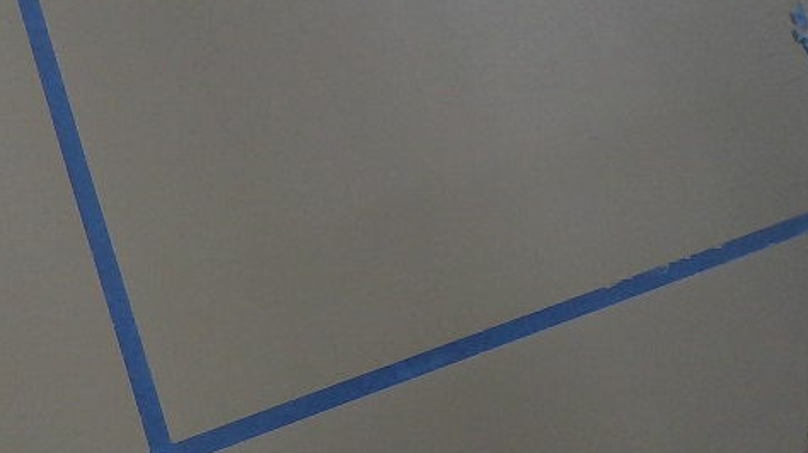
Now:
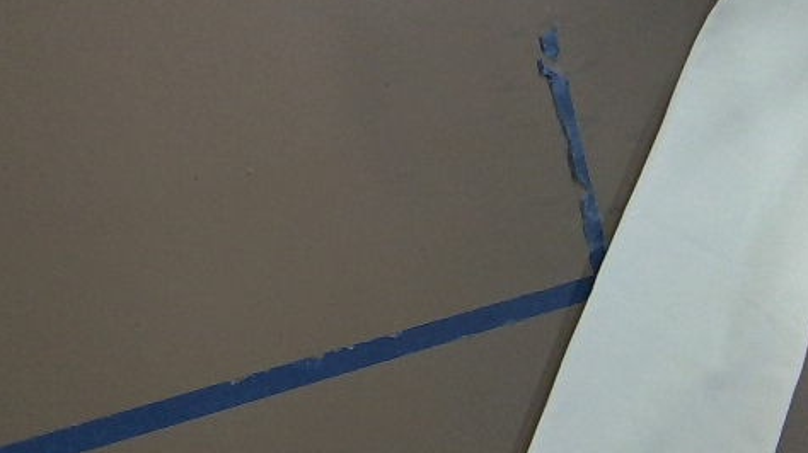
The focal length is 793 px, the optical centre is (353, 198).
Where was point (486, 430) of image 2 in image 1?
[803, 314]
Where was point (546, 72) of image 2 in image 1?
[800, 38]
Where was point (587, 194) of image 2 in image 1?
out of view
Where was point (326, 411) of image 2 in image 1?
[679, 304]
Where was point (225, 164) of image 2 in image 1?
[578, 133]
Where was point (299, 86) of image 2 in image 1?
[619, 72]
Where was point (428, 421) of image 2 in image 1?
[756, 309]
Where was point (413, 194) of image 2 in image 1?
[715, 141]
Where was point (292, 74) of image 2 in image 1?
[613, 65]
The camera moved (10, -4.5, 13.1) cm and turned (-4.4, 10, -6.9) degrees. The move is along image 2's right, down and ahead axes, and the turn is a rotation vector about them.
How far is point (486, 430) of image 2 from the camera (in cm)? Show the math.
Match in image 1: (803, 314)
Lens distortion: small
Without the rotation = (803, 314) rotated by (4.4, -10, 6.9) degrees = (620, 287)
Shift in y = 287 - 430 = -143 px
Pixels from centre = 287 - 198 = 89 px
Depth = (focal length × move down - pixels from centre × move ahead) / shift = (793 × (-4.5) - 89 × 13.1) / (-143) = (-3568.5 - 1165.9) / (-143) = -4734.4 / (-143) = 33.1 cm
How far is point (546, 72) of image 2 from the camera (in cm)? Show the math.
Match in image 1: (800, 38)
Lens distortion: small
Without the rotation = (800, 38) rotated by (4.4, -10, 6.9) degrees = (656, 33)
Shift in x = 656 - 546 = 110 px
Pixels from centre = 656 - 353 = 303 px
Depth = (focal length × move right - pixels from centre × move ahead) / shift = (793 × 10 - 303 × 13.1) / 110 = (7930 - 3969.3) / 110 = 3960.7 / 110 = 36.0 cm
